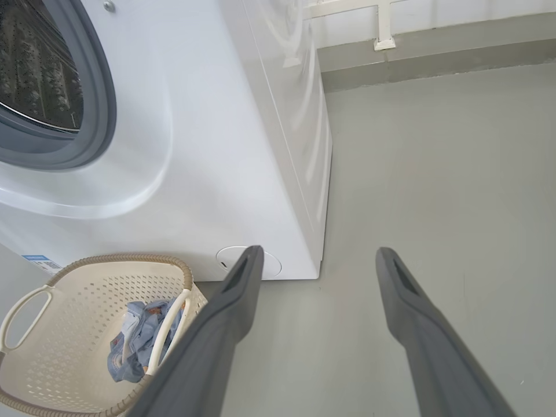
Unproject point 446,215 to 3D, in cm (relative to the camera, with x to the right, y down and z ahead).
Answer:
(31.3, 1.2, 50.7)

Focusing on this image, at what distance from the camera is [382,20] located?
0.869 meters

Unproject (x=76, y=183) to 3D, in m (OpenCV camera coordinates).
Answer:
(-0.272, -0.034, 0.418)

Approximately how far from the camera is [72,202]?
0.447 meters

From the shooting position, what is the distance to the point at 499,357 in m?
0.338

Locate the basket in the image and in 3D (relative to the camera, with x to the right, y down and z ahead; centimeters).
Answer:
(56, 324), at (-35.7, 18.8, 49.7)

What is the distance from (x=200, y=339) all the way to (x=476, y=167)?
671 millimetres

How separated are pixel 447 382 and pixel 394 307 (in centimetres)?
2.7

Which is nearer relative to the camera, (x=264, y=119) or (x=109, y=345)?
(x=264, y=119)

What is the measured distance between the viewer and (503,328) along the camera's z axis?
358 millimetres

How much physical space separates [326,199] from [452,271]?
0.868 feet

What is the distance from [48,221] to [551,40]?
1.259m

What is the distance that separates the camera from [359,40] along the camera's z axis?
0.984m

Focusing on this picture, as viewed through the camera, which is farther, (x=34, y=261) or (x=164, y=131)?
(x=34, y=261)

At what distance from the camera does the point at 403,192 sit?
0.579 metres

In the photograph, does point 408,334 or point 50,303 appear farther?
point 50,303

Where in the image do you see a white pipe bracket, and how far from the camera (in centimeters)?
[385,29], 88.5 centimeters

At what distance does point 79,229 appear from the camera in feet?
1.543

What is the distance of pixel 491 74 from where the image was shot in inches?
31.22
